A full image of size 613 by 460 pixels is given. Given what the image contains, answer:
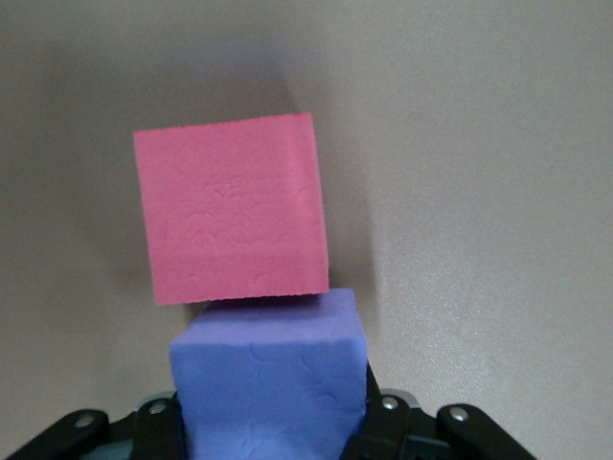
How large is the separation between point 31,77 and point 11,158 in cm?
4.3

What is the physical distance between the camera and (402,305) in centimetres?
18.1

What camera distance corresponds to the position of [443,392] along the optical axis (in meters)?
0.182

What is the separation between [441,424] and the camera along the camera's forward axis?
0.105 meters

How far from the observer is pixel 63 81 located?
0.186 meters

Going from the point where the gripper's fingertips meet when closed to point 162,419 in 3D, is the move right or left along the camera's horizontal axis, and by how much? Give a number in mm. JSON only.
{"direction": "left", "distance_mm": 31}

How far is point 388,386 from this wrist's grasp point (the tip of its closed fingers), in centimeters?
5.7

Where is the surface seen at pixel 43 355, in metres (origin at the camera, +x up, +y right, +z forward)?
(-0.066, -0.141, 0.195)

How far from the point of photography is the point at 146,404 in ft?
0.371

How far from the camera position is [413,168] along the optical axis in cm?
17.6

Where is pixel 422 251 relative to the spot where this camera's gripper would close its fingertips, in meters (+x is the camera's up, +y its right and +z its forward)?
(0.050, 0.066, 0.015)

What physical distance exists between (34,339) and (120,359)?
48mm

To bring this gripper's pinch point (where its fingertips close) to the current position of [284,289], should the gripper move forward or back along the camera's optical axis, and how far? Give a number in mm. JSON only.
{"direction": "back", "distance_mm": 41}

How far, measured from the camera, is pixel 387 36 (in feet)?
0.566

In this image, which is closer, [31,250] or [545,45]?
[545,45]

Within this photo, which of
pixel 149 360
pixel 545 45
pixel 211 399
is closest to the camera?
pixel 211 399

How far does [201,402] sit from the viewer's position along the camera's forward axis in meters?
0.111

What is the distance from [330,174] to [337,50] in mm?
59

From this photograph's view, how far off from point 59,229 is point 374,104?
0.561ft

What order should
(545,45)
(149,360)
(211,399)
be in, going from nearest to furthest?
(211,399) < (545,45) < (149,360)

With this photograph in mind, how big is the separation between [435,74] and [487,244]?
3.31 inches

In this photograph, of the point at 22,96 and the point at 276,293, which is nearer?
the point at 276,293

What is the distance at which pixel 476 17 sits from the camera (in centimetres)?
16.9

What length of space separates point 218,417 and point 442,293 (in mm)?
117

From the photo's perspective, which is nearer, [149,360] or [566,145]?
[566,145]

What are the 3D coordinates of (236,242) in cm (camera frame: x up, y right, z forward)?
(-0.4, -2.4, 12.2)

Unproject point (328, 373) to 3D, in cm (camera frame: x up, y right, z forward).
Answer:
(-4.3, 0.6, 11.1)
